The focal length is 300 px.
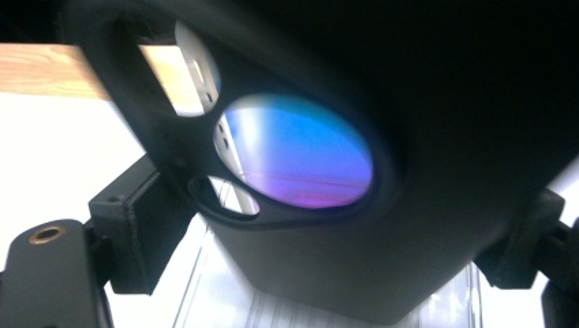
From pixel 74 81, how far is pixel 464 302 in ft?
1.40

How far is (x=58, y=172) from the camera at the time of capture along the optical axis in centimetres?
25.1

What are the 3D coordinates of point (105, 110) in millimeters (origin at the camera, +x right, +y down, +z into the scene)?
(-173, -51, 278)

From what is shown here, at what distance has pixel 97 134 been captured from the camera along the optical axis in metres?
0.27

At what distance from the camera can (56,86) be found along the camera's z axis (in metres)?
0.34

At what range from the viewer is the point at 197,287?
182 millimetres

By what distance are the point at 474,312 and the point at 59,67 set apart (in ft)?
1.56

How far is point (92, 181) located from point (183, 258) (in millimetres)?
113

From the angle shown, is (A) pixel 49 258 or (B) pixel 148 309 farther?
(B) pixel 148 309

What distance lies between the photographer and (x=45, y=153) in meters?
0.26

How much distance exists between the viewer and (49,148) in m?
0.27

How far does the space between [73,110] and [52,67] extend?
133 millimetres

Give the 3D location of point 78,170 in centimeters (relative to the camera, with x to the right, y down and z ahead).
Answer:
(-17.7, 0.5, 24.8)

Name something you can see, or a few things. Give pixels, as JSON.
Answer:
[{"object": "ribbed clear tray", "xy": [226, 301]}, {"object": "large blue-violet disc", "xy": [301, 149]}]

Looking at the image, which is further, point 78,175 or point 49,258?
point 78,175

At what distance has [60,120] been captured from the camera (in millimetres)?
283

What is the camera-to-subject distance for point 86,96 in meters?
0.33
